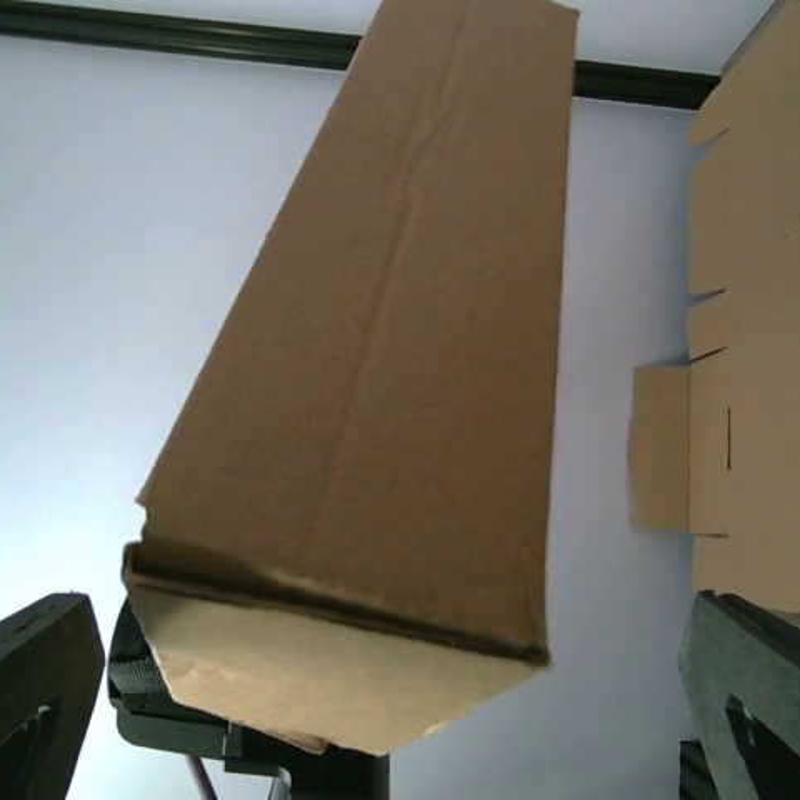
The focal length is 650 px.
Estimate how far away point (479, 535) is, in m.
0.078
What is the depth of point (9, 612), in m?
0.660
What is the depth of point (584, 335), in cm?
73.0
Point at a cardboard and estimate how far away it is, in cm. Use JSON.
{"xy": [335, 574], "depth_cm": 7.3}
